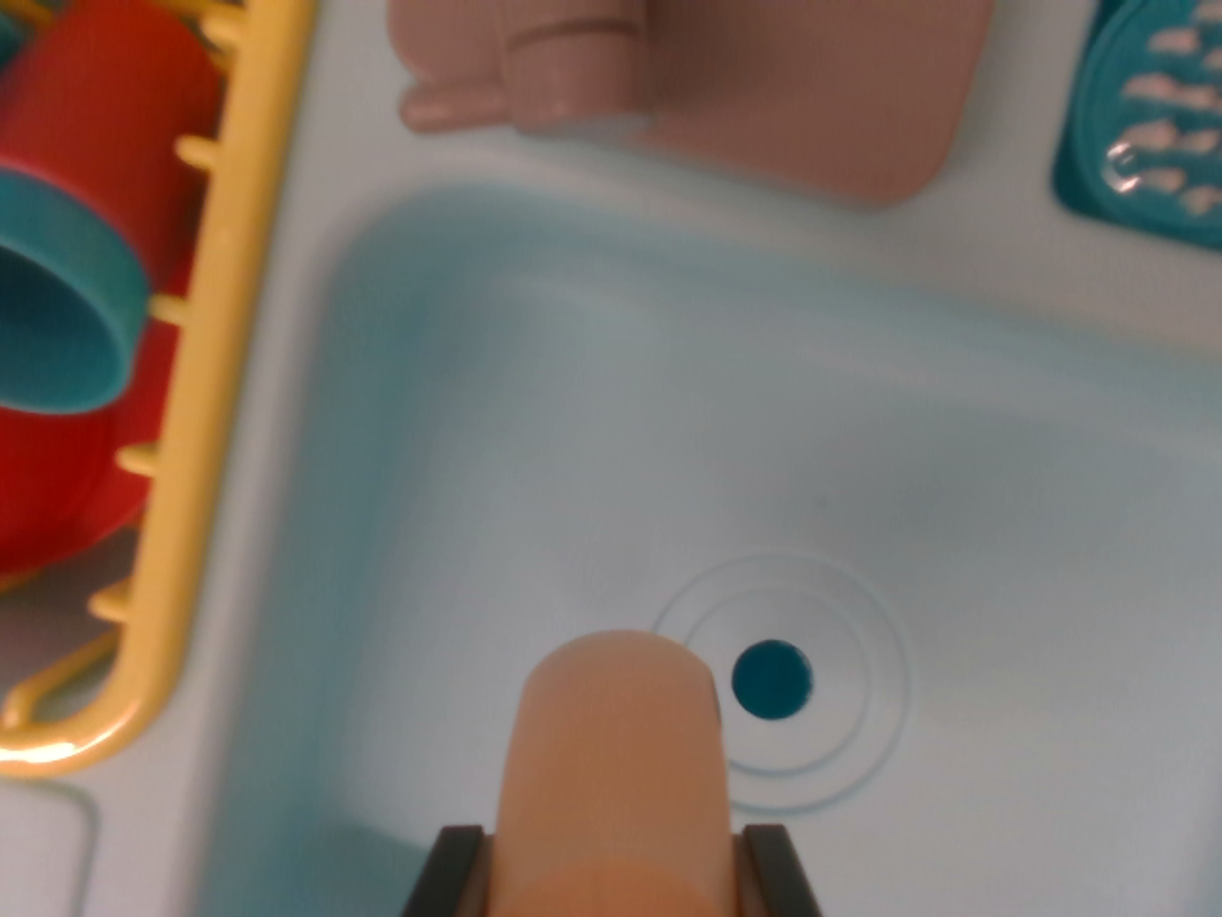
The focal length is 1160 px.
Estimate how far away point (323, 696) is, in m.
0.248
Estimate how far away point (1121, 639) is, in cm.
25.4
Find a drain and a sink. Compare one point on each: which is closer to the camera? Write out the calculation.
Drain: at (772, 679), depth ≈ 25.9 cm
Sink: at (382, 383), depth ≈ 23.0 cm
Depths: 23.0 < 25.9
Answer: sink
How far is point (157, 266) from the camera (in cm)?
19.1
